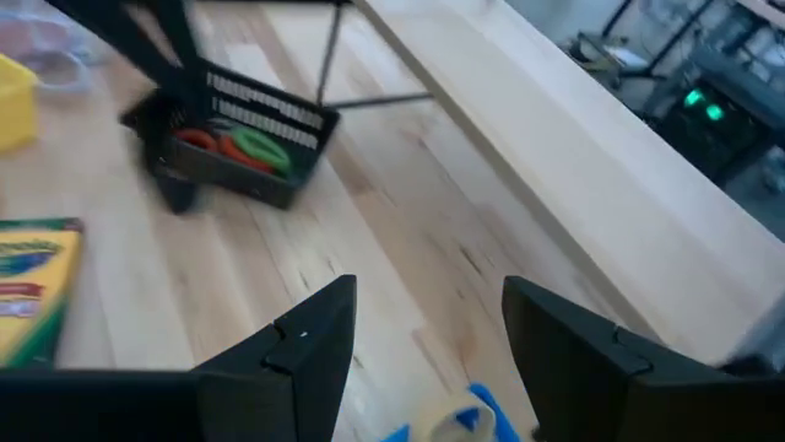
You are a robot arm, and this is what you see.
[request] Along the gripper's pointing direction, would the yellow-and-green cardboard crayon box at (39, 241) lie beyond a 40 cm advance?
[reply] no
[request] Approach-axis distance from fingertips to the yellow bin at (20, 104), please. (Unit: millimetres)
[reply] 225
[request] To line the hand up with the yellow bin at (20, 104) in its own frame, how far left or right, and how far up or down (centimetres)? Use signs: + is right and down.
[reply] -30.2, -3.3
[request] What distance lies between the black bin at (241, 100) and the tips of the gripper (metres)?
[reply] 0.358
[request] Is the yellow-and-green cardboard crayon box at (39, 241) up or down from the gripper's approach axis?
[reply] down
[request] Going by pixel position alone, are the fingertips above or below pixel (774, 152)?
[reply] below
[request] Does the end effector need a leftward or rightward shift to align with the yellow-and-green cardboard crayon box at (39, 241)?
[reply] left
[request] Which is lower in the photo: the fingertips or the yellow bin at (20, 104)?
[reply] the fingertips
